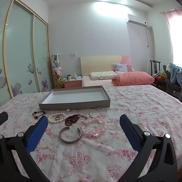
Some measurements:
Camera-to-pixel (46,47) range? 75.9 inches or so.
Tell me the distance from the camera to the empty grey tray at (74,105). 13.8 inches.
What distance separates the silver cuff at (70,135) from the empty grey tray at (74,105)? Around 5.7 inches, point to point.
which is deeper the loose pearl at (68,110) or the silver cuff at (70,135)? The loose pearl is more distant.
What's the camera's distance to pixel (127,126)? I'd say 3.3 inches.
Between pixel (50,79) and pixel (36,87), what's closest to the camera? Looks like pixel (36,87).
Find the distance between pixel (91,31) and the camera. Maybe 79.0 inches.
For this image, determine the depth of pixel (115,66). Roughly 87.9 inches.
